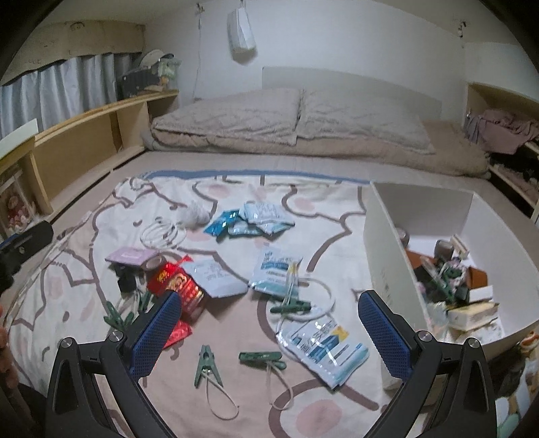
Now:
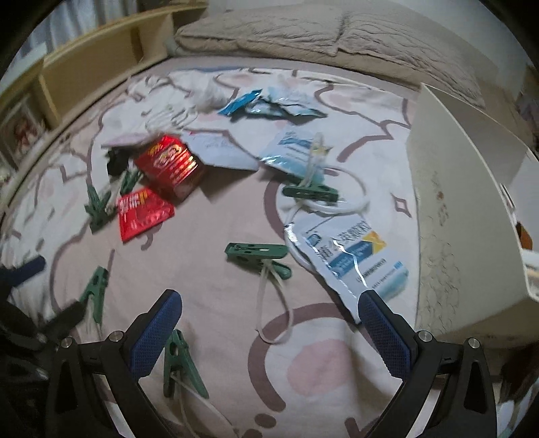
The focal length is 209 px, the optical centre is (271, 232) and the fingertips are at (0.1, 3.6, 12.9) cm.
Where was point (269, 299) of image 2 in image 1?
[274, 383]
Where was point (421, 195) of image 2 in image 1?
[375, 282]
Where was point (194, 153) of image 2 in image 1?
[199, 285]
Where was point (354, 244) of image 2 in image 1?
[325, 339]
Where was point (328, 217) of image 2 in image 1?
[306, 322]
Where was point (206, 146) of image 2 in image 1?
[207, 278]
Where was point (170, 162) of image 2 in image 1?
[180, 290]
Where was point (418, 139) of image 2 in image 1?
[370, 236]
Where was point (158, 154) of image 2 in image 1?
[167, 282]
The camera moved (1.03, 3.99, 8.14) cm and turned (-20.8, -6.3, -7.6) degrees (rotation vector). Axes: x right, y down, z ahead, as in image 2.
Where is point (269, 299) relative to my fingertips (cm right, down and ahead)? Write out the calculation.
In image 1: (274, 383)
Lens distortion: too large to triangulate
Depth ≈ 14.5 cm
Right of the camera ≈ -0.2 cm
Down from the camera ≈ 4.8 cm
From the fingertips = (right, down, depth) − fingertips = (-0.2, 4.8, 14.5) − (0.1, 3.6, 12.9) = (-0.3, 1.2, 1.6) cm
Between the fingers? maybe
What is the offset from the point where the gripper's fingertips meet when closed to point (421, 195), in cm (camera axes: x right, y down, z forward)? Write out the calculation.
In image 1: (375, 282)
Lens distortion: too large to triangulate
Depth ≈ 18.7 cm
Right of the camera ≈ 16.8 cm
Down from the camera ≈ -4.2 cm
From the fingertips = (right, down, depth) − fingertips = (16.8, -4.2, 18.7) − (0.1, 3.6, 12.9) = (16.7, -7.8, 5.8) cm
Between the fingers? no
